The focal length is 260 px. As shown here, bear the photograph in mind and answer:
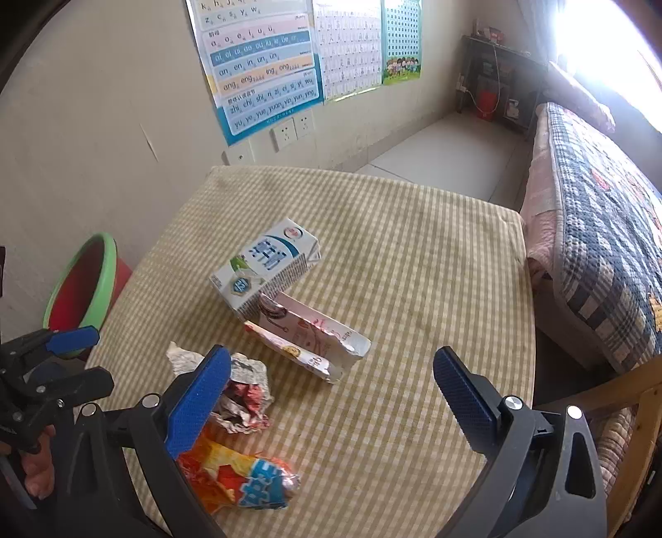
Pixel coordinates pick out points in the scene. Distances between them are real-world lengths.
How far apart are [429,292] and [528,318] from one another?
0.127m

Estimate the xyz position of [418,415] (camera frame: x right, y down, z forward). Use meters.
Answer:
(0.076, 0.119, 0.188)

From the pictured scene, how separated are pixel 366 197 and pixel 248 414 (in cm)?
29.8

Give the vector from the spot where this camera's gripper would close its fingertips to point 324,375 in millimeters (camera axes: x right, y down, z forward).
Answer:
(-7, 38, 58)

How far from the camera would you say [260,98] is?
579 mm

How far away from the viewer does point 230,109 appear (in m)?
0.537

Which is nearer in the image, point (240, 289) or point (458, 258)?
point (240, 289)

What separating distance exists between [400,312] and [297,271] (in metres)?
0.113

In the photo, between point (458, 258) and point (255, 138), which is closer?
point (458, 258)

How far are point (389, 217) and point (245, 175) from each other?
0.853 feet

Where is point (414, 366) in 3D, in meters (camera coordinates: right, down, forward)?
(0.076, 0.080, 0.213)

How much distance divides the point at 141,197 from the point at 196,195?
0.270 meters

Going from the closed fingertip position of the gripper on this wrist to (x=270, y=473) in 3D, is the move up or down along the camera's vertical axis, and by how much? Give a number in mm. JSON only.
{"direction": "down", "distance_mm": 93}

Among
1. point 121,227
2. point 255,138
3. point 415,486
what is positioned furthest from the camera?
point 255,138

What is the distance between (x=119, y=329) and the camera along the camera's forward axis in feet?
0.830

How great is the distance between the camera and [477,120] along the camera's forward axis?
1524 mm

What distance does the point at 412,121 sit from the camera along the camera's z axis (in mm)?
1242

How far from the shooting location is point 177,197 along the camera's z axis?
1.895 ft

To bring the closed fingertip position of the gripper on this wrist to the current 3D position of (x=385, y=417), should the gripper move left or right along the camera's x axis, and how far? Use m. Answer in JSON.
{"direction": "right", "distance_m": 0.045}

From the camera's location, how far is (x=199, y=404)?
0.248 ft

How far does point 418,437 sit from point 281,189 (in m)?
0.361

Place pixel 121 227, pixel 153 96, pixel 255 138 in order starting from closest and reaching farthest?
1. pixel 153 96
2. pixel 121 227
3. pixel 255 138

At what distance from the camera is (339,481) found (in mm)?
162

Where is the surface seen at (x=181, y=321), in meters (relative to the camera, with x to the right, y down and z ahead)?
(-0.174, 0.050, 0.256)

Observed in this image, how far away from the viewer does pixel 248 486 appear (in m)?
0.123

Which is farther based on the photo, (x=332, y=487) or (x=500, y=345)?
(x=500, y=345)

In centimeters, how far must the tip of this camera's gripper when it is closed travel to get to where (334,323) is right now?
9.3
